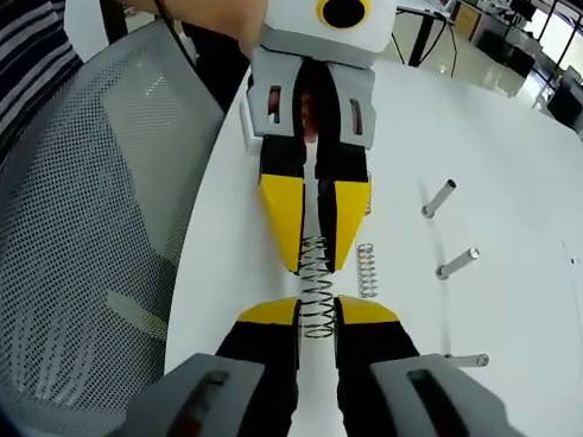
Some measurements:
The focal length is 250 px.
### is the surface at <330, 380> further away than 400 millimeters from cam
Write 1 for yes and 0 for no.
0

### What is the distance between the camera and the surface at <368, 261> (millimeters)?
233 millimeters

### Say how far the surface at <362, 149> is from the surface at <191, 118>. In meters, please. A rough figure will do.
0.24 meters

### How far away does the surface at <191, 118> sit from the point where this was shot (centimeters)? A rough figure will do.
28 centimeters

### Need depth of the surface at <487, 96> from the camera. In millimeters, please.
435 millimeters

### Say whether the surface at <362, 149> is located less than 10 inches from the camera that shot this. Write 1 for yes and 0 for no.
1

